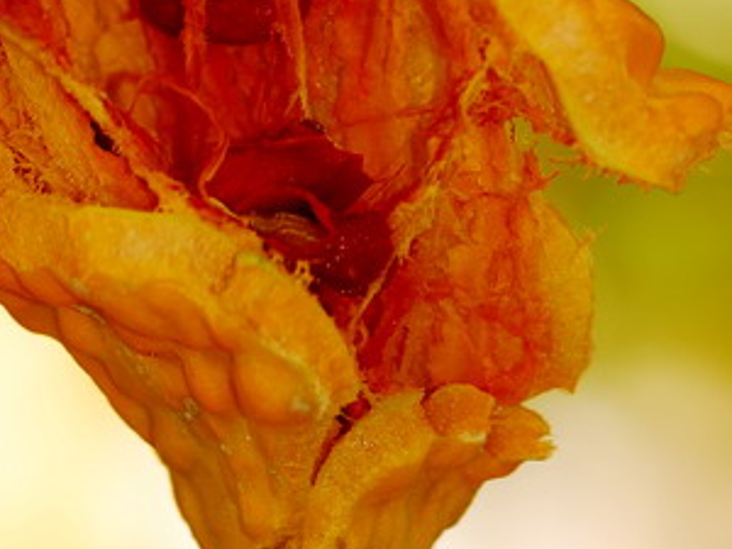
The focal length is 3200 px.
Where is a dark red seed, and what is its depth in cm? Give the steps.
Position in the image: (289, 174)
Opposite edges: (211, 179), (364, 172)
Size in pixels = √((364 - 211)² + (179 - 172)²) = 153 px
Actual size ≈ 1.2 cm
Depth = focal length × actual size / size in pixels = 3200 × 1.2 / 153 = 25.1 cm
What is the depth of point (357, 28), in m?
0.257
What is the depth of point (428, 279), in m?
0.251
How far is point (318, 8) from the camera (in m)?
0.260
